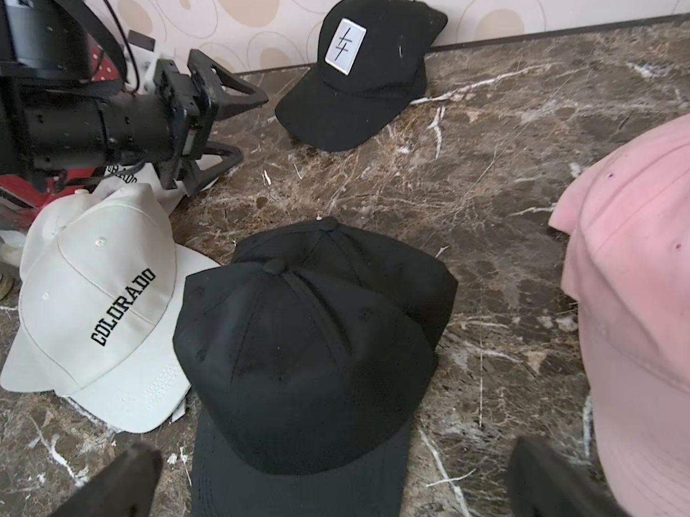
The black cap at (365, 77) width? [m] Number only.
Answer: 0.14
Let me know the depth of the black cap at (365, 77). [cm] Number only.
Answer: 43
